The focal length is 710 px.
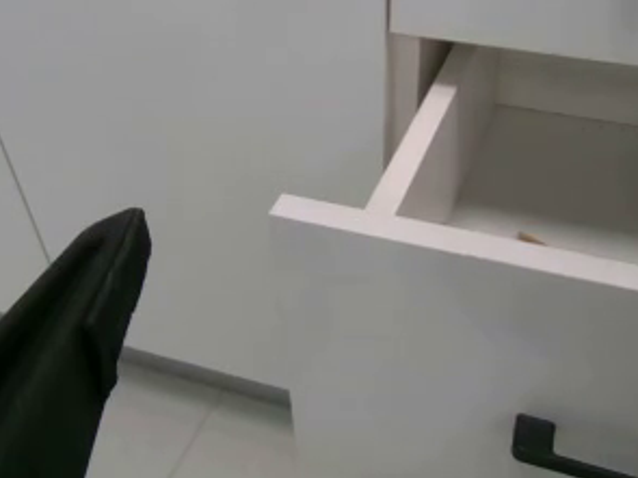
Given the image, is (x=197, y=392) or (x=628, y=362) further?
(x=197, y=392)

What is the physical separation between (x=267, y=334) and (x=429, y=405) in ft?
1.142

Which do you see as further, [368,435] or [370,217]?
[368,435]

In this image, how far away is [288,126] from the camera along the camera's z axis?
0.554 metres

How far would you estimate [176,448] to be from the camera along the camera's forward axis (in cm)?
80.2

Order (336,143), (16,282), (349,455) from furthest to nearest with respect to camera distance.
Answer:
1. (16,282)
2. (336,143)
3. (349,455)

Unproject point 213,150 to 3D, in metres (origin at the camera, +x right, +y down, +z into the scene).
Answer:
(-0.086, -0.072, 0.594)

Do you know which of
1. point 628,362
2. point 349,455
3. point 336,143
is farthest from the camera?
point 336,143

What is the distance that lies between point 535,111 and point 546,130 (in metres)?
0.031

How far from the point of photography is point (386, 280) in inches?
13.39

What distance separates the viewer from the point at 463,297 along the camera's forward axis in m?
0.329

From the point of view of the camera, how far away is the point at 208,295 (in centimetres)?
70.0

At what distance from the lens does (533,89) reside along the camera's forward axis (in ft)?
2.210

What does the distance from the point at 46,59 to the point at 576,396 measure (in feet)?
1.604

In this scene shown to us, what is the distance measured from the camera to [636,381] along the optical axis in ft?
1.050

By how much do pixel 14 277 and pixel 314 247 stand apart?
1.858 ft

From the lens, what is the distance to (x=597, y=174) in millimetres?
620

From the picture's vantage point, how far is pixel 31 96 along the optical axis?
63.2 cm

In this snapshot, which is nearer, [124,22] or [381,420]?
[381,420]

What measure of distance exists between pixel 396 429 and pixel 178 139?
31.6 centimetres

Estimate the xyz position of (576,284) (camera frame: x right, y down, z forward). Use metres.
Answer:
(0.112, 0.020, 0.302)

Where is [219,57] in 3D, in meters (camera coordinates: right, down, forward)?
(-0.073, -0.134, 0.541)

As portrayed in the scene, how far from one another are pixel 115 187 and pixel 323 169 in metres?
0.208
